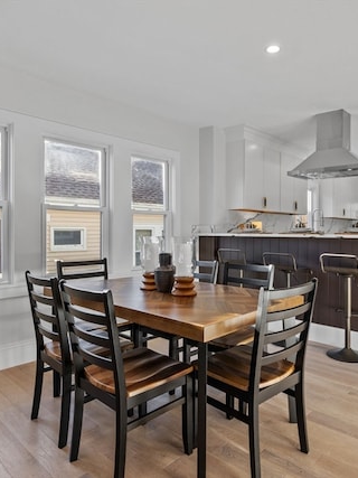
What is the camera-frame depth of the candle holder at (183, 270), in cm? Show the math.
Opposite edges: (184, 239), (184, 296)
Physical size across the view ≈ 34.5 cm
Size in the image = 296 - 239 = 57 px
Focal length ≈ 360 px
Distance = focal length × physical size / size in the image = 360 × 34.5 / 57 = 217.9 cm
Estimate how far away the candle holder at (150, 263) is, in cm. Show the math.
Opposite edges: (151, 236), (147, 290)
Physical size across the view ≈ 33.8 cm
Size in the image = √((151 - 147)² + (290 - 236)²) = 54 px
Distance = focal length × physical size / size in the image = 360 × 33.8 / 54 = 225.3 cm
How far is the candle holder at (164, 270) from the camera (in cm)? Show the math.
Opposite edges: (166, 252), (164, 293)
Physical size across the view ≈ 24.6 cm
Size in the image = √((166 - 164)² + (293 - 252)²) = 41 px
Distance = focal length × physical size / size in the image = 360 × 24.6 / 41 = 216.0 cm
